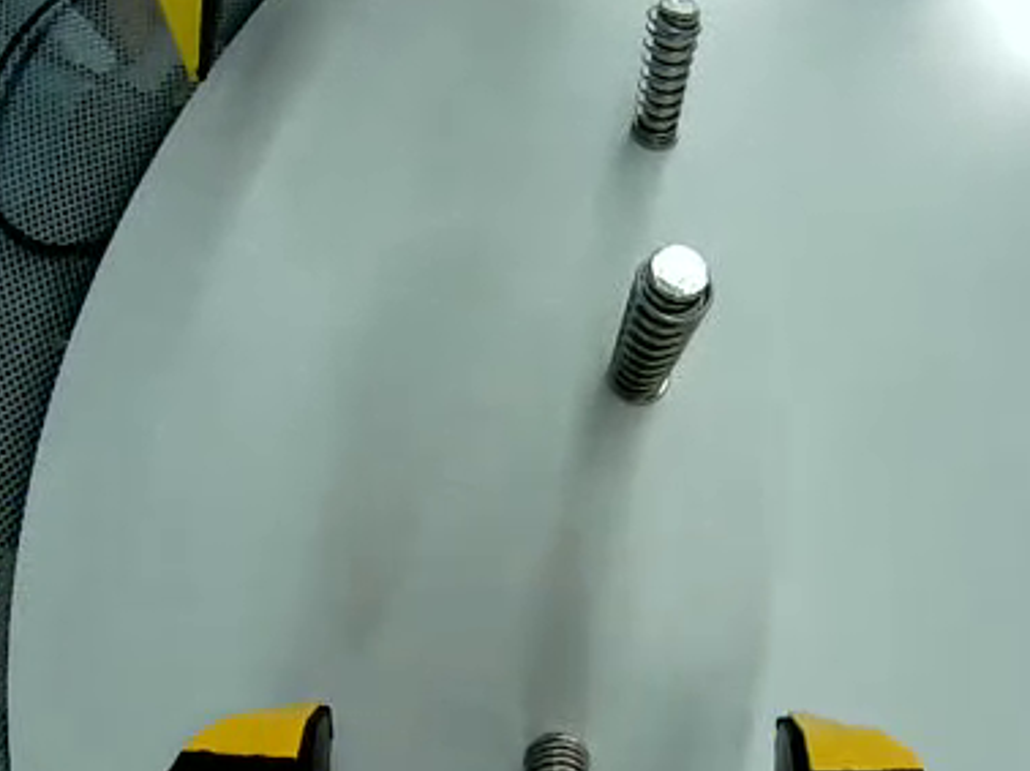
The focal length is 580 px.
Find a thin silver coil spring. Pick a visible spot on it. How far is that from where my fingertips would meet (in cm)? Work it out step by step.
Where the fingertips would meet: pixel (553, 708), depth ≈ 12.5 cm
Thin silver coil spring: pixel (668, 287), depth ≈ 10.2 cm
Ahead = object depth - fingertip depth = 10.2 - 12.5 = -2.3 cm
Right of the fingertips ≈ 2.0 cm
Down from the fingertips ≈ -9.1 cm
Distance = sqrt(ahead^2 + right^2 + down^2) = sqrt((-2.3)^2 + 2.0^2 + (-9.1)^2) = 9.6 cm
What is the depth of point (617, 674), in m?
0.14
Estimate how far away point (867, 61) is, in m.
0.19
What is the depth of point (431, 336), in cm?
16.4
